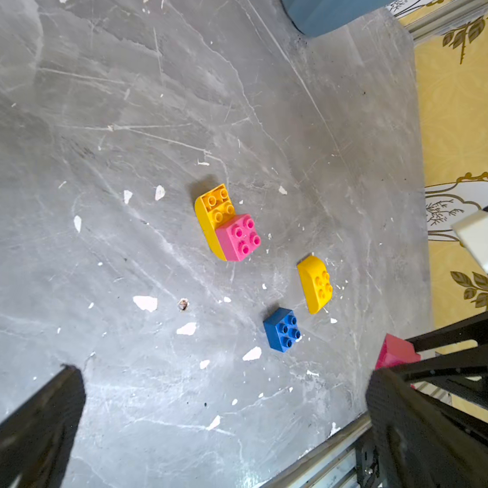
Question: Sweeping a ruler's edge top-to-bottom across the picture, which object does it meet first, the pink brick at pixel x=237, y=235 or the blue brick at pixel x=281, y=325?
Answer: the pink brick

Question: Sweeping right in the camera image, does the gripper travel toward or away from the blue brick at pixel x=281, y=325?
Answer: toward

